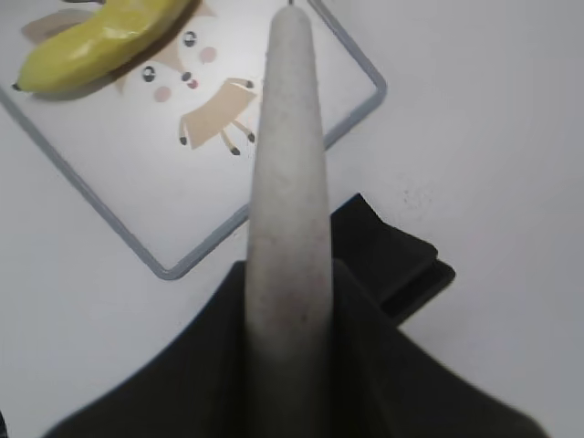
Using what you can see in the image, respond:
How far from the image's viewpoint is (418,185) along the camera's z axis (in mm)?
344

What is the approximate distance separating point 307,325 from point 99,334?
309mm

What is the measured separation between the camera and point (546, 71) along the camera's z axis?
337mm

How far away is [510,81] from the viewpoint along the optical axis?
33.7cm

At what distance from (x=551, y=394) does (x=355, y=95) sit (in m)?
0.28

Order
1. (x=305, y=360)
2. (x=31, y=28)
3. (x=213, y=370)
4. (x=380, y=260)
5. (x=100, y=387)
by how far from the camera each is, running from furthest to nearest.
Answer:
(x=100, y=387), (x=31, y=28), (x=380, y=260), (x=305, y=360), (x=213, y=370)

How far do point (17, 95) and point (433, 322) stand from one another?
358mm

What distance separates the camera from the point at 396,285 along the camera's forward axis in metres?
0.23

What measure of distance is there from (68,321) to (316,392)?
1.038ft

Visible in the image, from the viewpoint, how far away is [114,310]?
13.74 inches

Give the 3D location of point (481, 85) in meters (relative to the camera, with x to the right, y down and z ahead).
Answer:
(0.140, -0.088, 0.337)

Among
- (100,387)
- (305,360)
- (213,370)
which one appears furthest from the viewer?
(100,387)

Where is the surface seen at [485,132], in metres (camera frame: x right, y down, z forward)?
(0.145, -0.053, 0.340)

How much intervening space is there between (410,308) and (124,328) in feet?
0.76

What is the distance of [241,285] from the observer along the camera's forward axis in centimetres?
10.7

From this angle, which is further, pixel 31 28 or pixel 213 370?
pixel 31 28

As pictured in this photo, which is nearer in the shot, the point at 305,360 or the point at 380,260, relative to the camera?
the point at 305,360

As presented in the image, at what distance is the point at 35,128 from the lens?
33.4 centimetres

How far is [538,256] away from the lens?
34.9 cm

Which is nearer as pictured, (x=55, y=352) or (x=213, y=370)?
(x=213, y=370)

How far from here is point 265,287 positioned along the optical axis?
0.10 meters

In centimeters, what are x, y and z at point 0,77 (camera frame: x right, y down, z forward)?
(-21.5, -9.2, 33.0)

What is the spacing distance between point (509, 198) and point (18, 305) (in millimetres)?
386
